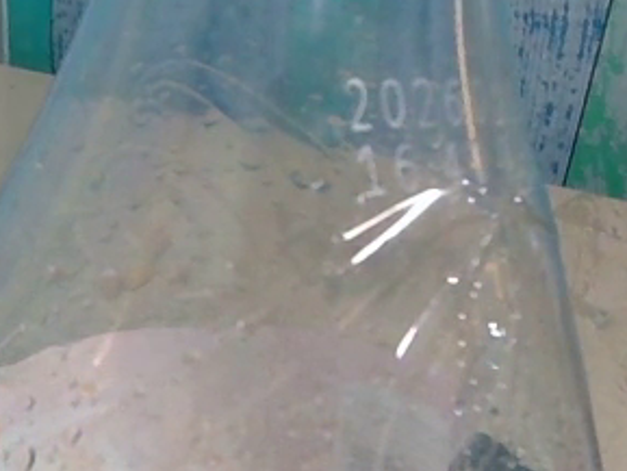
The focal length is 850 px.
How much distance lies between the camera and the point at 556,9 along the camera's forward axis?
2.142 feet

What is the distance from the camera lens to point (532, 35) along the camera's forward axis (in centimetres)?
66.6

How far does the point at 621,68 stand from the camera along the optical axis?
2.157ft

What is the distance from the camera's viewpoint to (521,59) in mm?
676

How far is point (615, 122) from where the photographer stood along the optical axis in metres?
0.675

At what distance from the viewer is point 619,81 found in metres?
0.662
